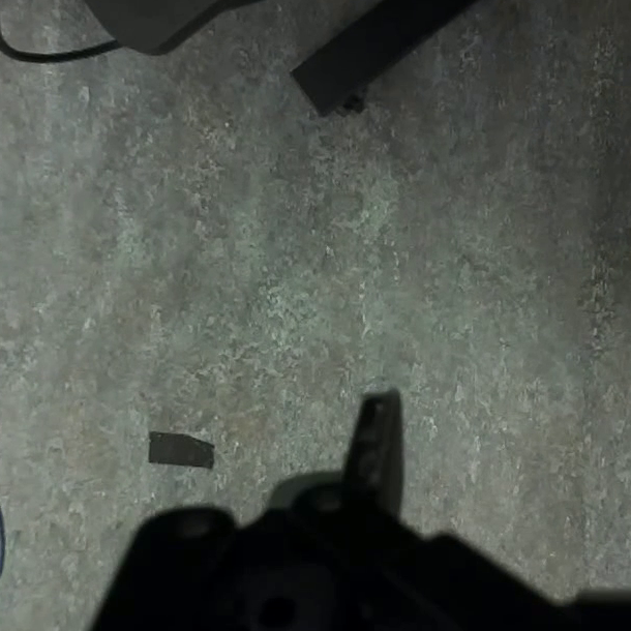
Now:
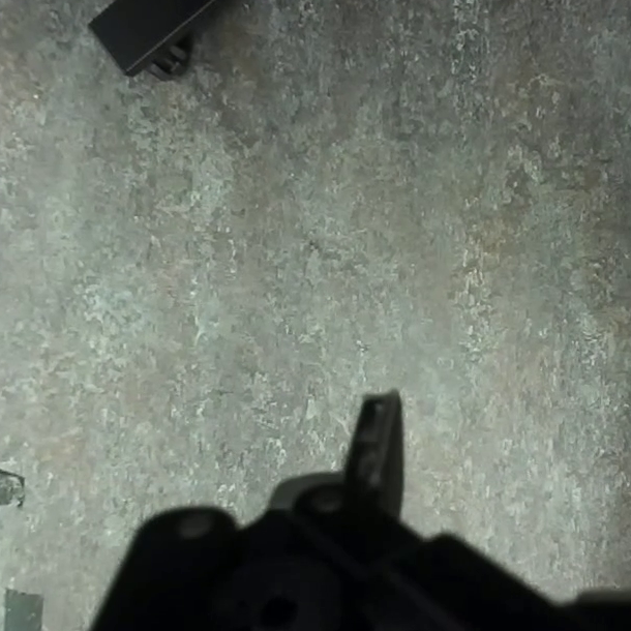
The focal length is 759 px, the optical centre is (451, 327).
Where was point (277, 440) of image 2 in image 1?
[430, 418]
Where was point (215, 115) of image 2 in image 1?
[384, 145]
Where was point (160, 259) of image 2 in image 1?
[334, 266]
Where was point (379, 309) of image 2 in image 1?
[519, 313]
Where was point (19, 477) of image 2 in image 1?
[209, 444]
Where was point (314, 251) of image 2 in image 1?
[466, 264]
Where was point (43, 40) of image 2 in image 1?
[234, 76]
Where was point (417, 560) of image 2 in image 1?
on the gripper
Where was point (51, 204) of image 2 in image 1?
[239, 217]
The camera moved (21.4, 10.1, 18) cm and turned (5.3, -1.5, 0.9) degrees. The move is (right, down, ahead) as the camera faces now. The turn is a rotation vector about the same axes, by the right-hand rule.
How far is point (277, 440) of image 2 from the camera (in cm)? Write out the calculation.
Match in image 1: (430, 418)
Lens distortion: small
Without the rotation = (430, 418) rotated by (-5.3, 1.5, -0.9) degrees = (452, 490)
Disparity in x = 452 - 277 = 175 px
Pixels from centre = 452 - 451 = 1 px
Depth = (focal length * move right - pixels from centre * move ahead) / disparity = (759 * 21.4 - 1 * 18) / 175 = (16242.6 - 18) / 175 = 16224.6 / 175 = 92.7 cm
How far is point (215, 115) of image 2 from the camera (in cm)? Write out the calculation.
Match in image 1: (384, 145)
Lens distortion: small
Without the rotation = (384, 145) rotated by (-5.3, 1.5, -0.9) degrees = (403, 219)
Disparity in x = 403 - 215 = 188 px
Pixels from centre = 403 - 451 = -48 px
Depth = (focal length * move right - pixels from centre * move ahead) / disparity = (759 * 21.4 - (-48) * 18) / 188 = (16242.6 - (-864)) / 188 = 17106.6 / 188 = 91.0 cm
